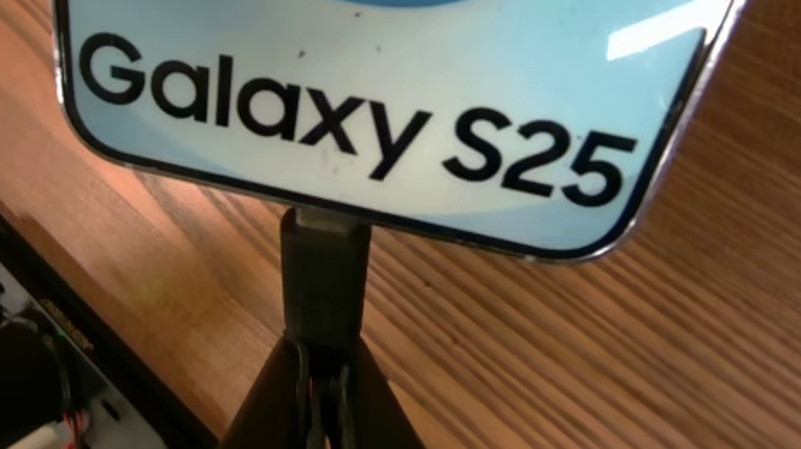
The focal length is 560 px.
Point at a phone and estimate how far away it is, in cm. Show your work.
Position in the image: (391, 35)
Edge pixels: (57, 54), (717, 54)
Size in the image = 717 - 57 = 660 px
Physical size ≈ 7.1 cm
Depth = focal length · physical size / size in the image = 560 · 7.1 / 660 = 6.0 cm
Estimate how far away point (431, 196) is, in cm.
6.5
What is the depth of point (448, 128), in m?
0.061
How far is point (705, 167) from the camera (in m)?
0.186
